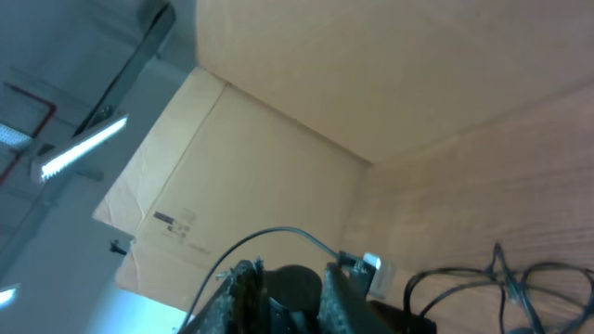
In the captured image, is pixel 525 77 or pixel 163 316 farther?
pixel 163 316

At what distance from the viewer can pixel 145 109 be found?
127.23 inches

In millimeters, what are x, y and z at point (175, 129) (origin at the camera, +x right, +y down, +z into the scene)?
(-415, -126, 1054)

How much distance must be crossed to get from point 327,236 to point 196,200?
494mm

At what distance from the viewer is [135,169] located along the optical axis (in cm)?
97.8

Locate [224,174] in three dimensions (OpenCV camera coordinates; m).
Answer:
(-0.249, 0.033, 1.069)

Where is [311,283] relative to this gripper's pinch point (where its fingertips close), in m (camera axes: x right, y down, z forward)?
(0.017, 0.085, 0.211)

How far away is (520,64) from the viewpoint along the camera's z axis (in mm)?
530

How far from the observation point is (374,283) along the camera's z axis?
34.1 centimetres

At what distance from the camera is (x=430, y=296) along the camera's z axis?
613mm

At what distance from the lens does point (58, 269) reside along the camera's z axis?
2.788 m

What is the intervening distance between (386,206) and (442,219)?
0.851ft

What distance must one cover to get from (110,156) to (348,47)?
3131 millimetres

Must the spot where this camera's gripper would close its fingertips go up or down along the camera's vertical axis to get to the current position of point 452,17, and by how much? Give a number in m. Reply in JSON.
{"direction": "up", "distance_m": 0.285}

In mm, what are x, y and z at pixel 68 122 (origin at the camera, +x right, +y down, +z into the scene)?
(-2058, -387, 2717)

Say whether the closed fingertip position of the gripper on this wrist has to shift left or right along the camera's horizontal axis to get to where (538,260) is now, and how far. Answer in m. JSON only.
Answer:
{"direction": "right", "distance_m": 0.371}

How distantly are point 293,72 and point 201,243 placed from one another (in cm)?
61.9

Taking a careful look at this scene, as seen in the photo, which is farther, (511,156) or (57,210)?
(57,210)

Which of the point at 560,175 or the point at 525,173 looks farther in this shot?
the point at 525,173

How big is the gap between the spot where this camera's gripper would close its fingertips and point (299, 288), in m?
0.222

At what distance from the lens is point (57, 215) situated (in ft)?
9.393

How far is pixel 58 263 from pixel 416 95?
11.258 ft

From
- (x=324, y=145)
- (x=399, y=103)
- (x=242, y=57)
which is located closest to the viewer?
(x=399, y=103)

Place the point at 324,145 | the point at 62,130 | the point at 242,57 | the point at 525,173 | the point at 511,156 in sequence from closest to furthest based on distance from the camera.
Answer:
the point at 525,173 → the point at 511,156 → the point at 242,57 → the point at 324,145 → the point at 62,130

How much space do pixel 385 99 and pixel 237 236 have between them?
652 mm

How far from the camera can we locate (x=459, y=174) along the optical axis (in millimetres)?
696

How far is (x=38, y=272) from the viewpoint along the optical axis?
2.738 meters
